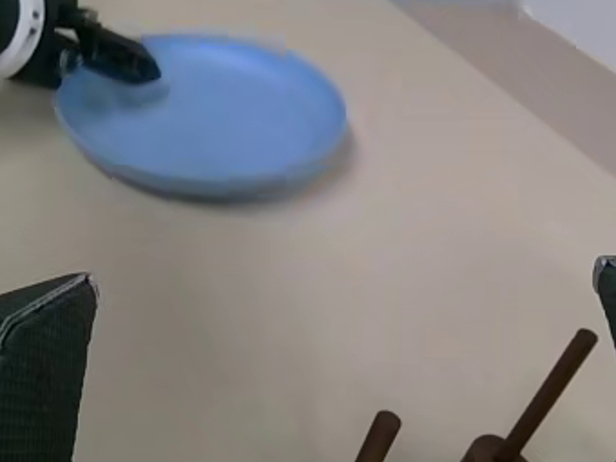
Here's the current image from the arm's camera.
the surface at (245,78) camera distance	55.1 centimeters
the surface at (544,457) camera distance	33.5 centimeters
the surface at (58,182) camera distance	41.3 centimeters
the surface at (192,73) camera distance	54.3 centimeters
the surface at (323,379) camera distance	34.2 centimeters
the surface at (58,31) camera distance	45.6 centimeters
